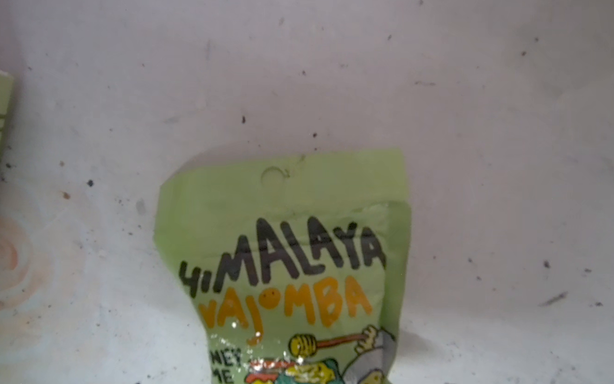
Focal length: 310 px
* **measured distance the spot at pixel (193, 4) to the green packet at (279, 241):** 8.2 cm
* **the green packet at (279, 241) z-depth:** 9.8 cm
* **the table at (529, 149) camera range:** 12.2 cm
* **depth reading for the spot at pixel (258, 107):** 11.5 cm
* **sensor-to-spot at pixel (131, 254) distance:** 11.3 cm
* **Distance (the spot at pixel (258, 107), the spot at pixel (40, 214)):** 8.9 cm
